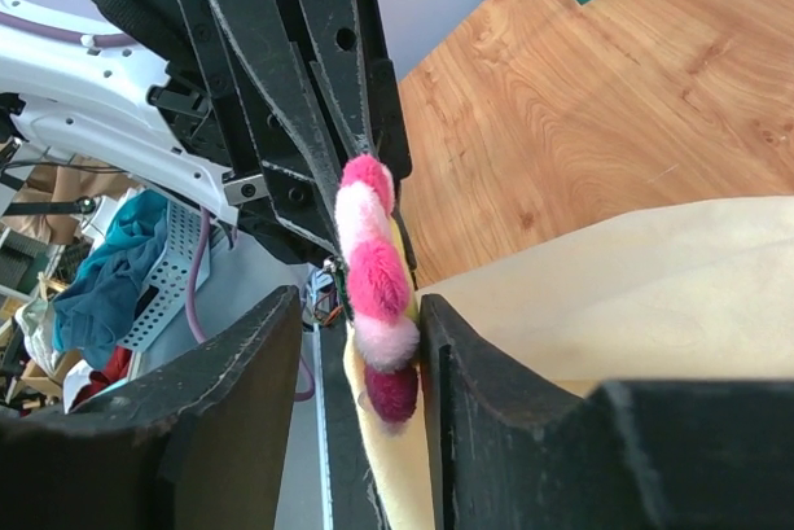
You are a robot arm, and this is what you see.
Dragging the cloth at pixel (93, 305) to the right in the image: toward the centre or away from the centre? toward the centre
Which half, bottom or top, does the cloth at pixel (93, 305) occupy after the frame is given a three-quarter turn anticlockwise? top
